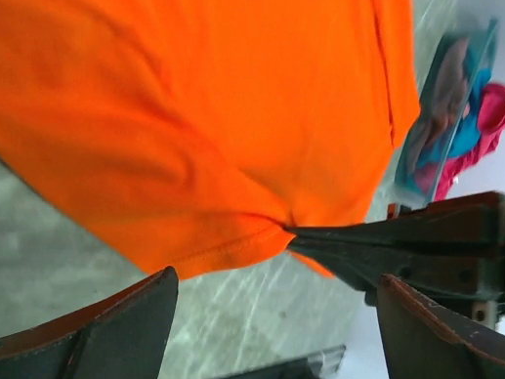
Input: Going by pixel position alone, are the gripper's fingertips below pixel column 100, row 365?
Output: No.
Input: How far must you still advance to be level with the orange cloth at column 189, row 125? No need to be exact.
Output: 12 centimeters forward.
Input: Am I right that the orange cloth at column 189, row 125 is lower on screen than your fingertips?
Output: No.
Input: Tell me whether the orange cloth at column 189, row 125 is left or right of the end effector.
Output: For the orange cloth at column 189, row 125, it's left.
